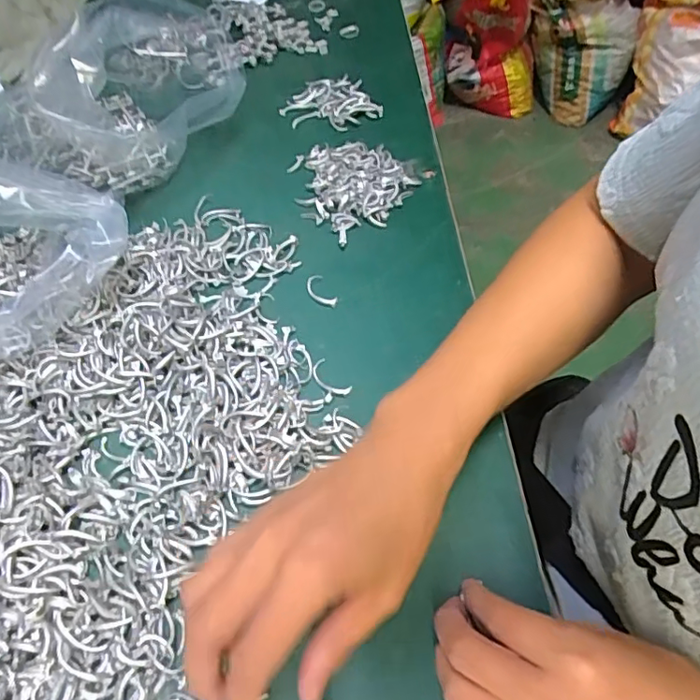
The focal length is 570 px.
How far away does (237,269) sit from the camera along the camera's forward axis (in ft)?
1.38

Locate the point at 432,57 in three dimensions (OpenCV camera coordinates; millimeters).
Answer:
(249, -878, 1723)

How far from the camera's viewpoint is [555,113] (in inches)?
69.78

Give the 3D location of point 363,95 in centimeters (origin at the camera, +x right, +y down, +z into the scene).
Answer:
(1.3, -23.5, 53.2)

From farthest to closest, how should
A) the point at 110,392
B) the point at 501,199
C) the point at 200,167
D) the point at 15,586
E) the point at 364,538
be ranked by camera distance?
the point at 501,199
the point at 200,167
the point at 110,392
the point at 15,586
the point at 364,538

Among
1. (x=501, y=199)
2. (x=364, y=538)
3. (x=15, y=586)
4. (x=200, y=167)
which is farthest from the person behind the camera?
(x=501, y=199)

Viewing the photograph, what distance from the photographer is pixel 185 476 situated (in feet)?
1.08

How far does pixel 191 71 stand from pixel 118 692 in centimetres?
52.3

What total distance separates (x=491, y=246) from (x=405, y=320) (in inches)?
46.47

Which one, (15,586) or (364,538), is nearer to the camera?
(364,538)

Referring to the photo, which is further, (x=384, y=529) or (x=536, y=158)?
(x=536, y=158)

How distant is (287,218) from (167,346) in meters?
0.15

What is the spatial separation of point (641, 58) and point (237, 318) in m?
1.73

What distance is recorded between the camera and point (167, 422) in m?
0.35

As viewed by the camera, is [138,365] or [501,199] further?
[501,199]

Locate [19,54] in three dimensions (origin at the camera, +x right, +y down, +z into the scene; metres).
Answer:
(-0.340, -0.303, 0.590)

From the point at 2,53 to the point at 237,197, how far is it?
34.2cm

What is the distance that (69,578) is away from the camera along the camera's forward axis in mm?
292

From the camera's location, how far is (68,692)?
266 mm

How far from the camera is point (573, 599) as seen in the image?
35.6cm

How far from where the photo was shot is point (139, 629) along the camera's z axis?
0.28 m

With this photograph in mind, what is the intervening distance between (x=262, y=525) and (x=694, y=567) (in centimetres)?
16.9

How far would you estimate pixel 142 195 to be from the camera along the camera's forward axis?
1.543 ft
